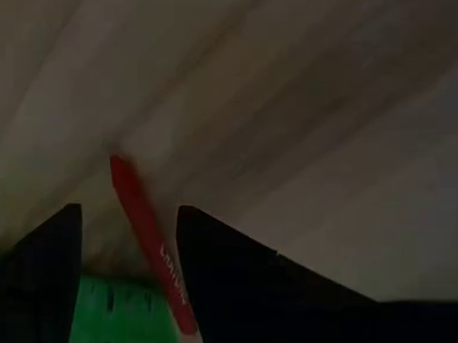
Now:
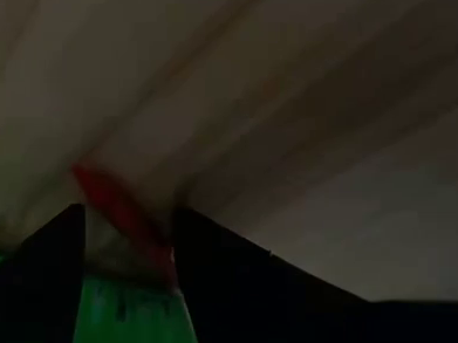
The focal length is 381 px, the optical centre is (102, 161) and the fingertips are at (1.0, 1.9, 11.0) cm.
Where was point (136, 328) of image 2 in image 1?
[122, 317]
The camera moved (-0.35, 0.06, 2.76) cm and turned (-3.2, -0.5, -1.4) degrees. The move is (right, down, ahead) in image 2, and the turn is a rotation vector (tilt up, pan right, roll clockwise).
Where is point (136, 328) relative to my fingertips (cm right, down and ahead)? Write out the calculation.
In image 1: (122, 317)
Lens distortion: small
With the camera's turn undone = (122, 317) rotated by (3.2, 0.5, 1.4) degrees = (121, 293)
Parallax in y = 293 - 328 = -35 px
Pixels from centre = 293 - 161 = 132 px
Depth = (focal length × move down - pixels from centre × move ahead) / parallax = (381 × 0.06 - 132 × 2.76) / (-35) = (22.86 - 364.32) / (-35) = -341.46 / (-35) = 9.8 cm
Right of the camera = (x - centre x) × depth / focal length = (136 - 102) × 9.8 / 381 = 0.9 cm
Down from the camera = (y - centre y) × depth / focal length = (328 - 161) × 9.8 / 381 = 4.3 cm
Offset = (right, down, depth) - fingertips = (0.9, 4.3, 9.8) - (1.0, 1.9, 11.0) = (-0.1, 2.4, -1.2) cm
Would closing now pinch that exact spot? no
